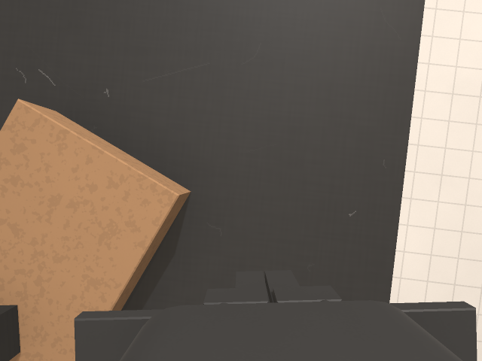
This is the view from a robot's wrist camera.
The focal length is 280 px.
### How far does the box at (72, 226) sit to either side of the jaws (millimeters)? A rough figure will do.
left by 106 millimeters

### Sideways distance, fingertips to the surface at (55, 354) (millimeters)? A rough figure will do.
left by 117 millimeters

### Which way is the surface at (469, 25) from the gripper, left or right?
right

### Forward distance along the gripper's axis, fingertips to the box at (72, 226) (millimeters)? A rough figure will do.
about 14 millimeters

